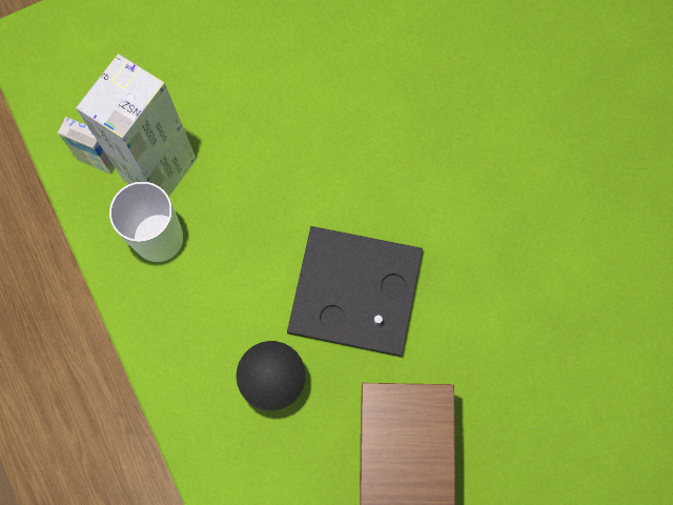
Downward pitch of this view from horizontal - 75°
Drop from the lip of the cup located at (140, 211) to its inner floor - 77 mm
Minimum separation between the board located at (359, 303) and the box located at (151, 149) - 121 mm
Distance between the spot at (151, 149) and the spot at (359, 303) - 215 mm
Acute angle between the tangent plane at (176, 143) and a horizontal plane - 90°
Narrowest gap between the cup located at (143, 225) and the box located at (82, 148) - 49 mm
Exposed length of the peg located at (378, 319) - 12 mm
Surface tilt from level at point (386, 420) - 0°
